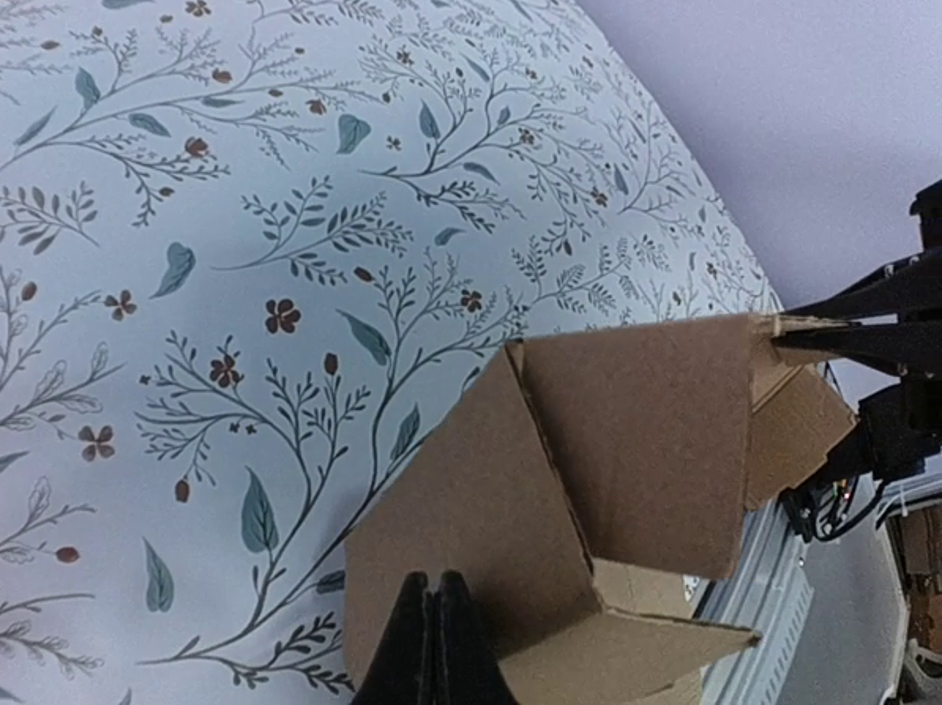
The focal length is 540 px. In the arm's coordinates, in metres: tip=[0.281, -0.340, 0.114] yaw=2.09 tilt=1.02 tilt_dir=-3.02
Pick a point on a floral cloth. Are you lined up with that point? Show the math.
Floral cloth: at (259, 191)
Where the gripper would land if it went straight down: (271, 576)
Error right in the picture ≈ -0.027 m
Error up in the picture ≈ 0.168 m
Picture right, in the arm's axes = (cos(yaw), sin(yaw)) = (cos(2.09), sin(2.09)) = (-0.496, 0.868)
Picture up, in the arm's axes = (-sin(yaw), cos(yaw)) = (-0.868, -0.496)
Move = error right × picture right + error up × picture up = -0.027 × (-0.496, 0.868) + 0.168 × (-0.868, -0.496) = (-0.132, -0.107) m
Target = tip + move = (0.281, -0.340) + (-0.132, -0.107) = (0.149, -0.447) m
Length of the move = √((-0.132)² + (-0.107)²) = 0.170 m
Lined up (within 0.02 m)? 0.170 ≥ 0.02, so no
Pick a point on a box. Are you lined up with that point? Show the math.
Box: at (603, 453)
Where the gripper would land if it went straight down: (271, 576)
Error right in the picture ≈ 0.010 m
Error up in the picture ≈ 0.023 m
Picture right, in the arm's axes = (cos(yaw), sin(yaw)) = (cos(2.09), sin(2.09)) = (-0.496, 0.868)
Picture up, in the arm's axes = (-sin(yaw), cos(yaw)) = (-0.868, -0.496)
Move = error right × picture right + error up × picture up = 0.010 × (-0.496, 0.868) + 0.023 × (-0.868, -0.496) = (-0.025, -0.003) m
Target = tip + move = (0.281, -0.340) + (-0.025, -0.003) = (0.256, -0.343) m
Length of the move = √((-0.025)² + (-0.003)²) = 0.025 m
Lined up (within 0.02 m)? 0.025 ≥ 0.02, so no
